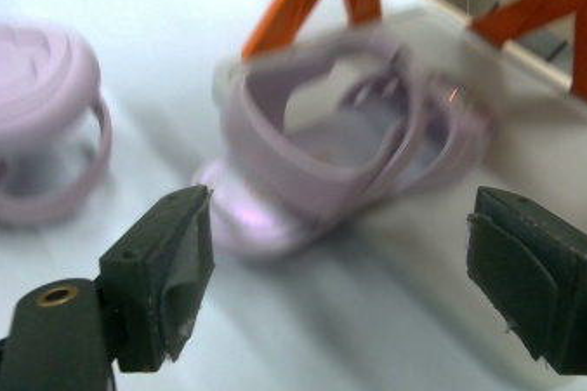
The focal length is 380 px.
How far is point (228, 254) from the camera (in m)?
0.17
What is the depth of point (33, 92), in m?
0.12
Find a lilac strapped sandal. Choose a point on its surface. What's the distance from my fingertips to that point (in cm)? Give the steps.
Where the fingertips would meet: at (334, 211), depth: about 11.2 cm
Lilac strapped sandal: at (18, 72), depth: about 11.9 cm
Forward = object depth - fingertip depth = 11.9 - 11.2 = 0.7 cm
Right of the fingertips: about -10.0 cm
Down from the fingertips: about -4.4 cm
Total distance = sqrt(forward^2 + right^2 + down^2) = sqrt(0.7^2 + (-10.0)^2 + (-4.4)^2) = 10.9 cm
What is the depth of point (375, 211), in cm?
19.1
